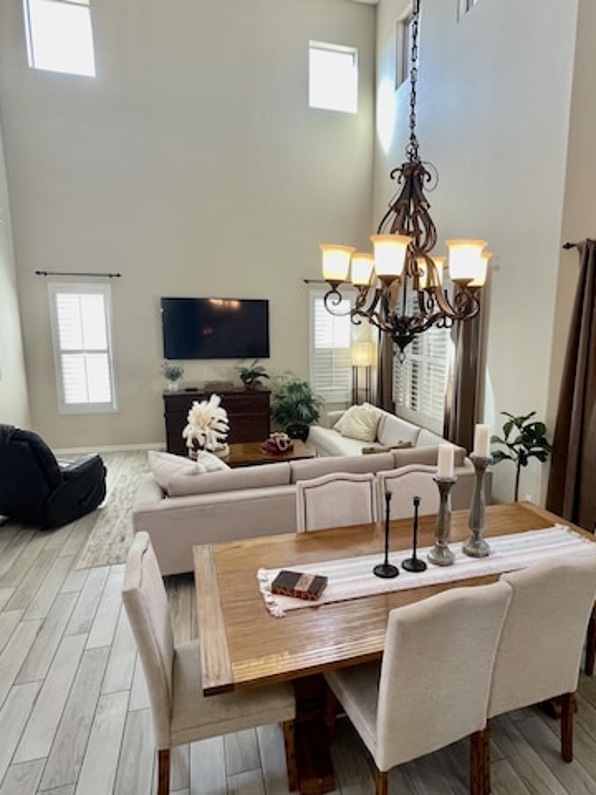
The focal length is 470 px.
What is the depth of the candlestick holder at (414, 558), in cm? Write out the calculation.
Opposite edges: (413, 497), (421, 572)
Physical size ≈ 31.8 cm
Size in the image = √((421 − 413)² + (572 − 497)²) = 75 px
Distance = focal length × physical size / size in the image = 470 × 31.8 / 75 = 199.3 cm
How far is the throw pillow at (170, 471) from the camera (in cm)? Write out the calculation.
Opposite edges: (148, 470), (201, 470)
Physical size ≈ 35.6 cm
Size in the image = 201 − 148 = 53 px
Distance = focal length × physical size / size in the image = 470 × 35.6 / 53 = 315.7 cm
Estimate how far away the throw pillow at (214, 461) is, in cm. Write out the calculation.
Opposite edges: (196, 457), (230, 467)
Physical size ≈ 25.8 cm
Size in the image = √((230 − 196)² + (467 − 457)²) = 35 px
Distance = focal length × physical size / size in the image = 470 × 25.8 / 35 = 346.5 cm
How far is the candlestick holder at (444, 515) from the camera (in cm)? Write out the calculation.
Opposite edges: (442, 476), (441, 566)
Physical size ≈ 38.9 cm
Size in the image = √((442 − 441)² + (566 − 476)²) = 90 px
Distance = focal length × physical size / size in the image = 470 × 38.9 / 90 = 203.1 cm
